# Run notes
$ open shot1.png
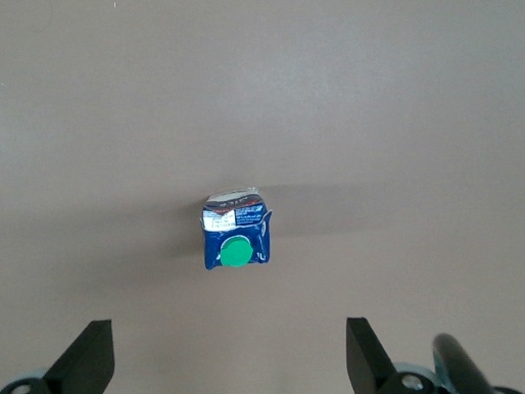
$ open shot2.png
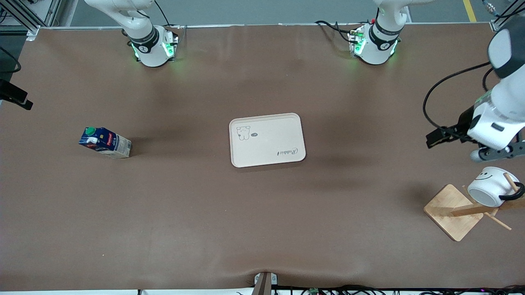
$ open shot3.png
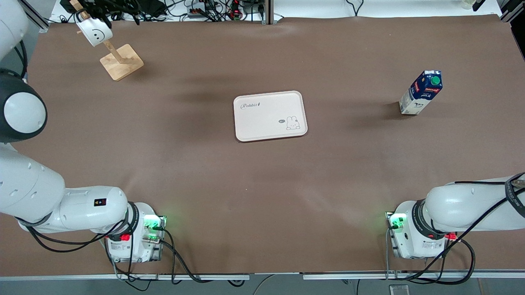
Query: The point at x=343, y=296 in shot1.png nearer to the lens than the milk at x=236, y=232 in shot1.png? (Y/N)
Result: N
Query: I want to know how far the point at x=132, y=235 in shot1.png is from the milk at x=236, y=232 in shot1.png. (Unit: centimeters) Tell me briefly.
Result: Close to 26.8 cm.
